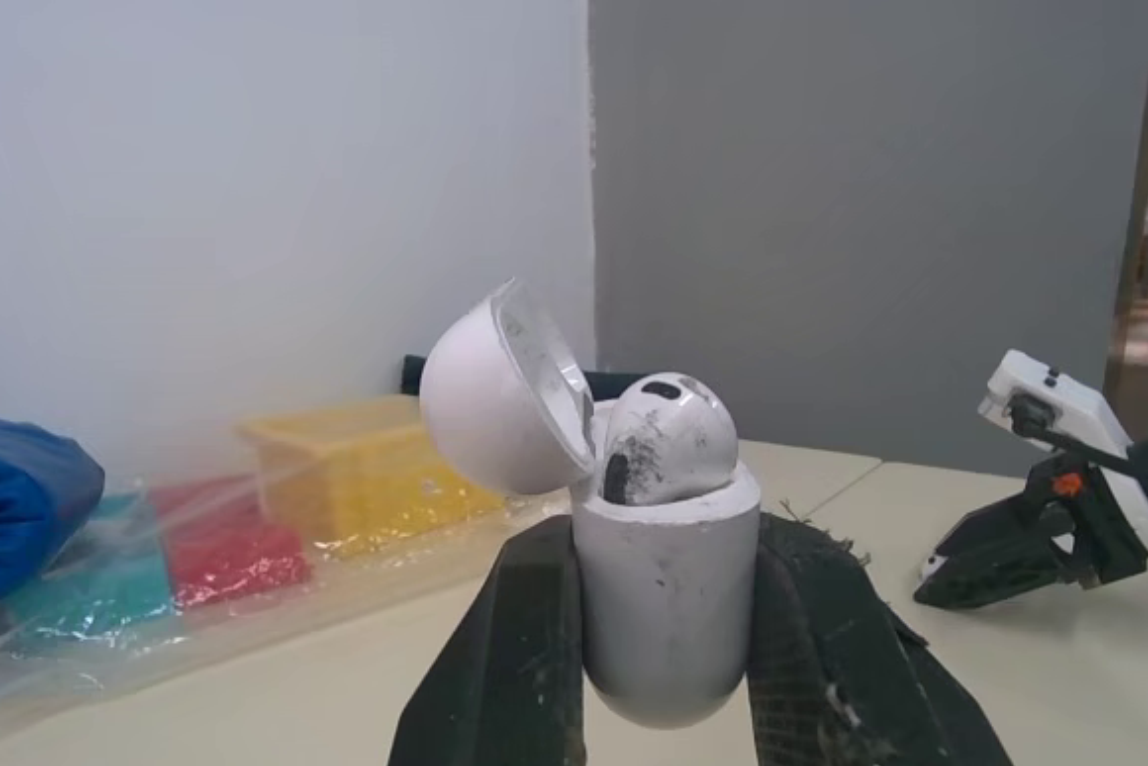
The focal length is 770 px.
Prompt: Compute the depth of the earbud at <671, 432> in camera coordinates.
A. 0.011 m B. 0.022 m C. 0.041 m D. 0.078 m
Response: D.

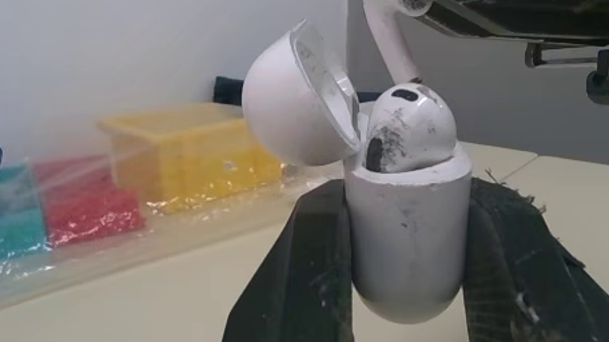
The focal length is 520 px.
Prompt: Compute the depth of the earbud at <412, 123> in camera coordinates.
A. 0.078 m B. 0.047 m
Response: A.

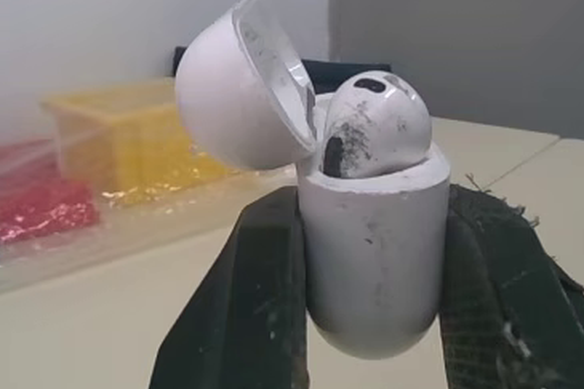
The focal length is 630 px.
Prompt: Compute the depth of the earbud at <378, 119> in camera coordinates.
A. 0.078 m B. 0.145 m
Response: A.

